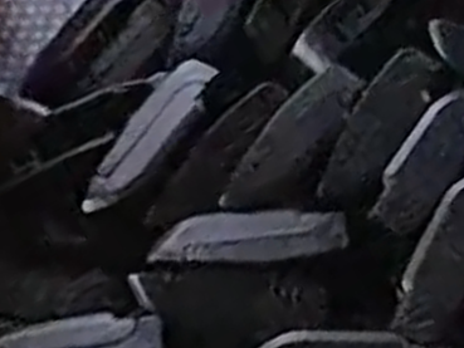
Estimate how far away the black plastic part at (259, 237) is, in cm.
28.0
